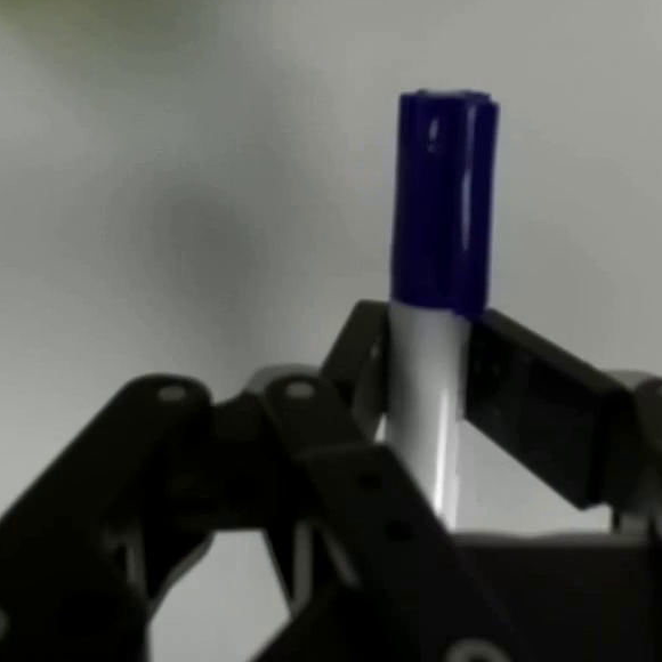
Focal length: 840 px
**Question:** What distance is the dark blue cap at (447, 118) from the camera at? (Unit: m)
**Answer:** approx. 0.148 m

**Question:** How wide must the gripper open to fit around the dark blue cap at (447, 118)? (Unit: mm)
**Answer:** approx. 17 mm

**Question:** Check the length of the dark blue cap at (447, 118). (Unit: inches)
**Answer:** approx. 1.5 in

